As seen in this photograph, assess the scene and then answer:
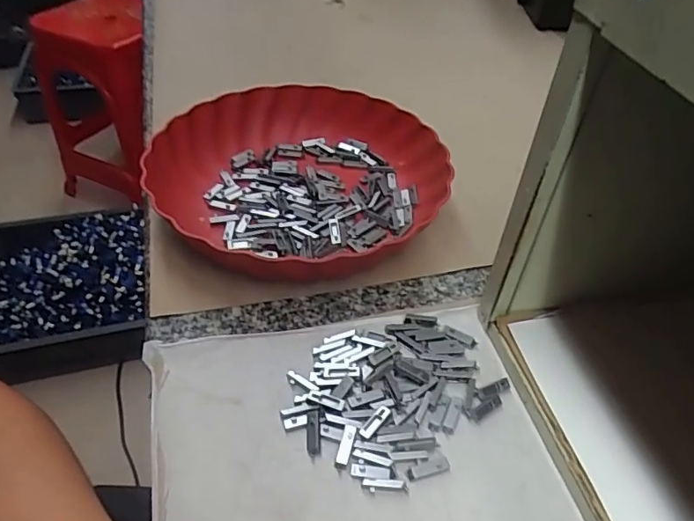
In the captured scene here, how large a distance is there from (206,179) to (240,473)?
28.4 centimetres

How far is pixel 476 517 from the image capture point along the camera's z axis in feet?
0.903

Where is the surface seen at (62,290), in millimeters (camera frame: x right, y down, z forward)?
(-618, 69, 1155)

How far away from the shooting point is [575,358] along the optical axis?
1.254 ft

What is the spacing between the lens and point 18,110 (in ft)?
6.674

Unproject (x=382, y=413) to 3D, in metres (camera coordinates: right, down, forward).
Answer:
(0.022, 0.095, 0.312)

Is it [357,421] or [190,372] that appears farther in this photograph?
[190,372]

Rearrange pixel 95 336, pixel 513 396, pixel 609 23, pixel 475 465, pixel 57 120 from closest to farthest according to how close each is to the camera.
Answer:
pixel 609 23 → pixel 475 465 → pixel 513 396 → pixel 95 336 → pixel 57 120

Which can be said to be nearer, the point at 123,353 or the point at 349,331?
the point at 349,331

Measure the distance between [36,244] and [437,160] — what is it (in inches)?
47.34

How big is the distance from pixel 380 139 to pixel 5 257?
1.147 m

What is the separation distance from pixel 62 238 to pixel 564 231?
4.158 ft

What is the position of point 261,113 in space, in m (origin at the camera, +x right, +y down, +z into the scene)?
(-0.083, -0.144, 0.521)

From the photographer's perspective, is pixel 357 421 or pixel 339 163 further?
pixel 339 163

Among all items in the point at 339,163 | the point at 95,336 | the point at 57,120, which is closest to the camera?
the point at 339,163

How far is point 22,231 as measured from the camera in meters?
1.340

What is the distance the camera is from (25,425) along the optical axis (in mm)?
298

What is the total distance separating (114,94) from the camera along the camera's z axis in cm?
130.5

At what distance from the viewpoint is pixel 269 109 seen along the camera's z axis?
520 millimetres

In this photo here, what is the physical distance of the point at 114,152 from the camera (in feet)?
4.840

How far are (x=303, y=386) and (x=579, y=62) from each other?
240 millimetres

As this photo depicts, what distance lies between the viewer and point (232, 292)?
1.269 feet

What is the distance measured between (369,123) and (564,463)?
35.8cm
